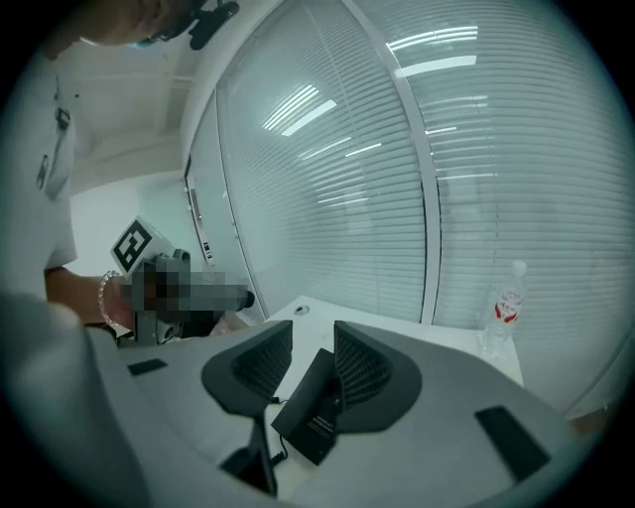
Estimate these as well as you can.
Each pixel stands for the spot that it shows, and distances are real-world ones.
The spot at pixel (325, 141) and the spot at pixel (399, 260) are 45.8 centimeters apart.
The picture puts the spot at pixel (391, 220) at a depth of 41.0 centimeters.
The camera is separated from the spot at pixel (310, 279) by 68.9 centimeters.
